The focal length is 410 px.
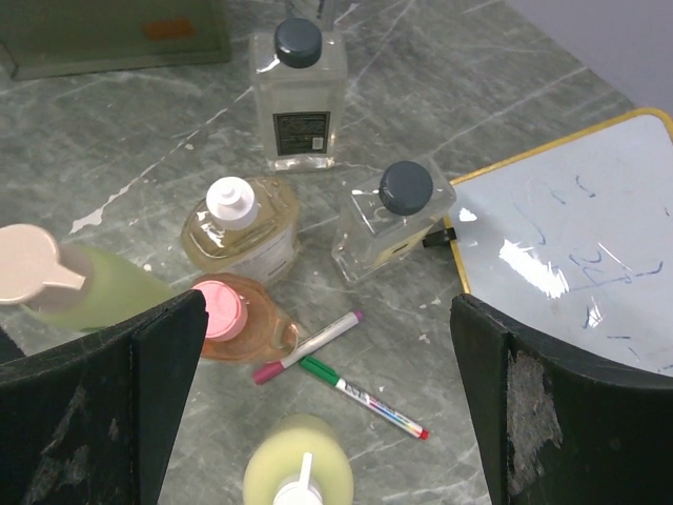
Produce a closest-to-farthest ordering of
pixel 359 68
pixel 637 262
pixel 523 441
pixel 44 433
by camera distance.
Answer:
pixel 44 433, pixel 523 441, pixel 637 262, pixel 359 68

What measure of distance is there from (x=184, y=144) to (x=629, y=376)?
0.473 metres

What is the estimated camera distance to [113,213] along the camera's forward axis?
0.433 m

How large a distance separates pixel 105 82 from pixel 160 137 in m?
0.098

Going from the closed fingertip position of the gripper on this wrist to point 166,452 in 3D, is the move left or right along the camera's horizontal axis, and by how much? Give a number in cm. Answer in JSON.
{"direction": "left", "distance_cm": 4.6}

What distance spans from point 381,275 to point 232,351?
8.91 inches

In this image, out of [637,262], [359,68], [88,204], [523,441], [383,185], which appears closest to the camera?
[523,441]

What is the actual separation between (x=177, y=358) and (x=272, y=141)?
1.015ft

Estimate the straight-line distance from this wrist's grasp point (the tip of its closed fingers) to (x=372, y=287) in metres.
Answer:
0.290

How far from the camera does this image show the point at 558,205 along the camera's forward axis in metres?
0.388

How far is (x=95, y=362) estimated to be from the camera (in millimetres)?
79

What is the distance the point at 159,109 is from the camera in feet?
1.545

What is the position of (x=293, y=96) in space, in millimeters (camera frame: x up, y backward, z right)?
(124, -333, -41)

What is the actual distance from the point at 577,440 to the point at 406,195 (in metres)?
0.213

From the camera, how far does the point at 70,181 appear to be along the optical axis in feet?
1.438

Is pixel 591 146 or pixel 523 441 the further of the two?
pixel 591 146

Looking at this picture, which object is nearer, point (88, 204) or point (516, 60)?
point (88, 204)

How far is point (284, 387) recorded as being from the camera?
40.2 cm

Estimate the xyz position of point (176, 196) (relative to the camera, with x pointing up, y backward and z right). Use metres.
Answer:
(0.057, -0.445, -0.182)

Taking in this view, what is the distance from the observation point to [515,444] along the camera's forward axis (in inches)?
3.84

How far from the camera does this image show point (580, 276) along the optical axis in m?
0.373

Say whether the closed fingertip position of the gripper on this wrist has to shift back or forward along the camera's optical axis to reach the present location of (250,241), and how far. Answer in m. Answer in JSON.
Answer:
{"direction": "forward", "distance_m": 0.137}

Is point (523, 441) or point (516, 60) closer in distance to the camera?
point (523, 441)

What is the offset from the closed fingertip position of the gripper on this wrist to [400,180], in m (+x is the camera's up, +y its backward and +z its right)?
(0.063, -0.127, 0.040)

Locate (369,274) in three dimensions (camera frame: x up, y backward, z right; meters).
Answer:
(-0.026, -0.441, 0.027)

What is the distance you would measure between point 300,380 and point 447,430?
153 mm

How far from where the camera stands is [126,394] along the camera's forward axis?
9.0 cm
